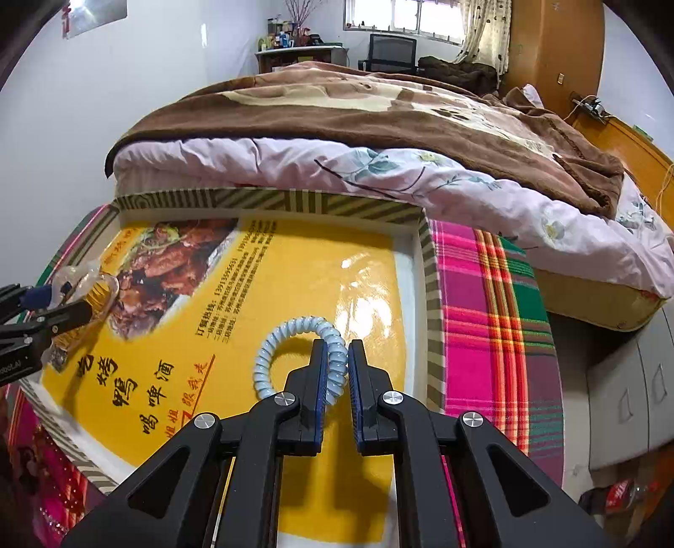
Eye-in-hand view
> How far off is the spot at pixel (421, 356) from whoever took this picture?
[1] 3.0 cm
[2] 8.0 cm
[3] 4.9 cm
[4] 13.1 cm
[4] 13.1 cm
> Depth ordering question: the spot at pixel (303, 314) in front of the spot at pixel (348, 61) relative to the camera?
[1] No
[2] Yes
[2] Yes
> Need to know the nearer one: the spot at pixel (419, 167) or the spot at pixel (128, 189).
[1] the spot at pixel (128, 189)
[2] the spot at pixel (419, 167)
[2] the spot at pixel (419, 167)
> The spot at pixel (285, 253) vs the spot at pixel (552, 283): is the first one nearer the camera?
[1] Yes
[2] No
[1] Yes
